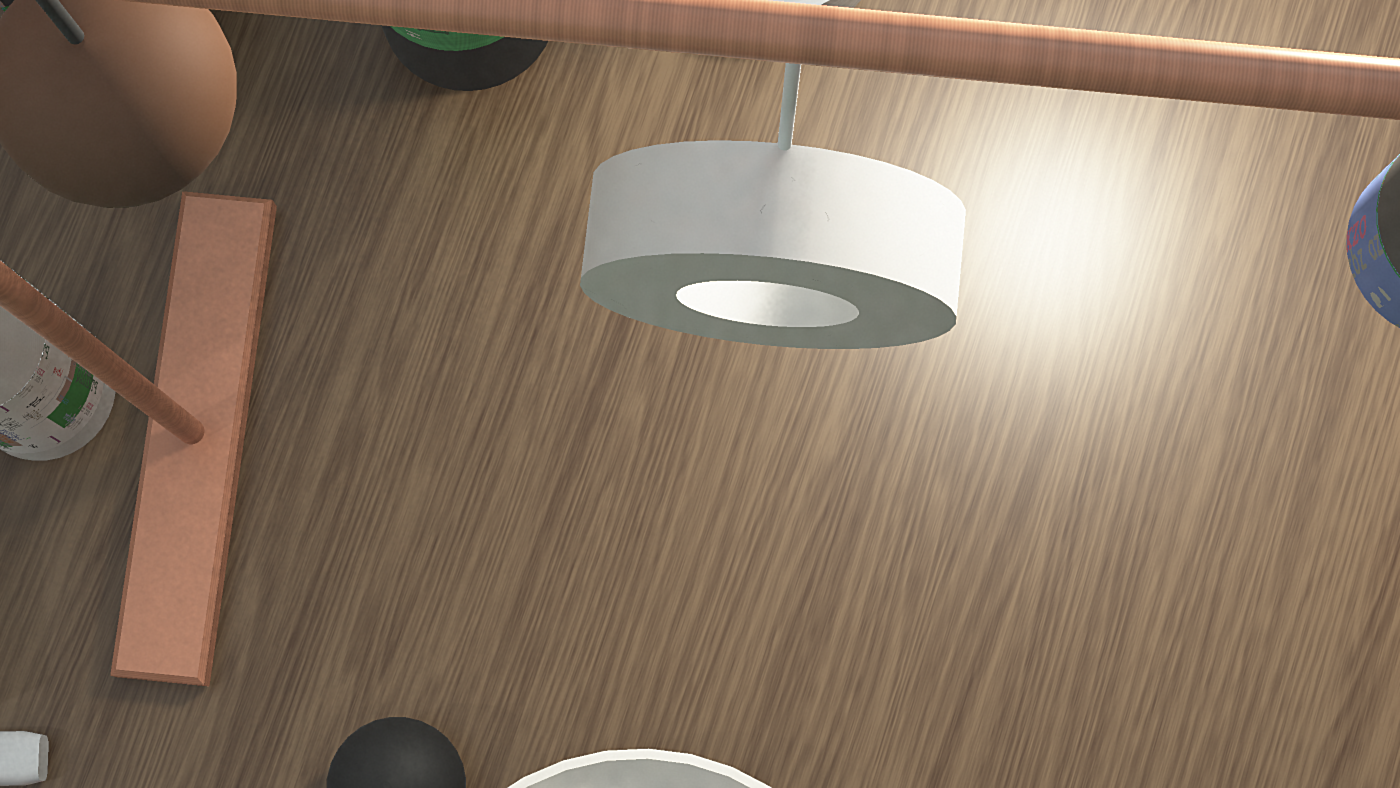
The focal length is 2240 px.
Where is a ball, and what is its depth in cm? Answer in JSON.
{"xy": [114, 98], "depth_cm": 34.5}
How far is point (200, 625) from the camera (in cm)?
71.1
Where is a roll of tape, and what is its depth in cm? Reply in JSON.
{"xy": [774, 236], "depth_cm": 35.9}
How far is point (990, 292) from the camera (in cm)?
74.3
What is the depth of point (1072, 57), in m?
0.307
